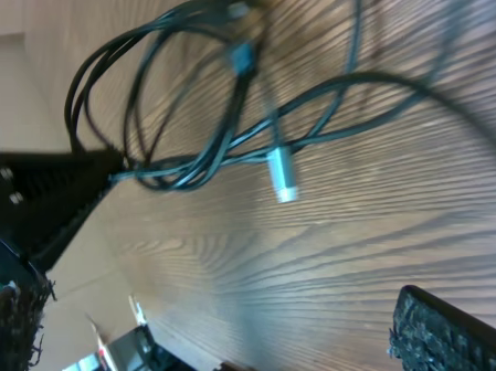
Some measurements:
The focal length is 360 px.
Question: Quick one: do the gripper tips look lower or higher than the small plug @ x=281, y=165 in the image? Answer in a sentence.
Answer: In the image, the gripper tips appear lower than the small plug @ x=281, y=165.

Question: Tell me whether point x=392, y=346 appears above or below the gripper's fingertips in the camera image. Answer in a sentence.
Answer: Point x=392, y=346 appears below the gripper's fingertips in the camera image.

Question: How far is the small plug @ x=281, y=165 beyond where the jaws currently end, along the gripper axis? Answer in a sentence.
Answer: The remaining forward travel before the fingers are even with the small plug @ x=281, y=165 is 17.0 centimetres.

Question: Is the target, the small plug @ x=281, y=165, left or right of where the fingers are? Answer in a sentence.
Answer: Measured against the claw, the small plug @ x=281, y=165 lies right.

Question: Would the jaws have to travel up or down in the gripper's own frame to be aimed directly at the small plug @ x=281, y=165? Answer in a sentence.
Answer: In the gripper frame, the vertical direction toward the small plug @ x=281, y=165 is down.

